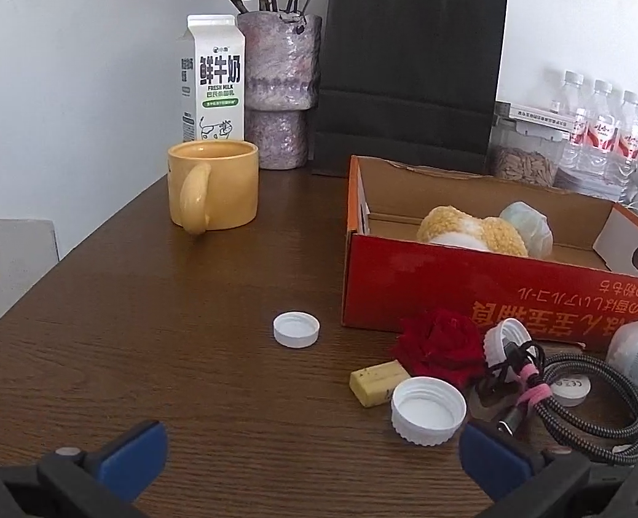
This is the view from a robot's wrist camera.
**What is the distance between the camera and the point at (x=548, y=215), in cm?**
48.5

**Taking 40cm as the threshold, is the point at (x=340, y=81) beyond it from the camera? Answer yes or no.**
yes

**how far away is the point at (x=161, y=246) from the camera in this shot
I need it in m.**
0.418

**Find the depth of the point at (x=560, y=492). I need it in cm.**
6.9

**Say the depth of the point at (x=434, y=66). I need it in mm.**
594

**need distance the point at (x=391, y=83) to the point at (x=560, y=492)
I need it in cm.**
61.8

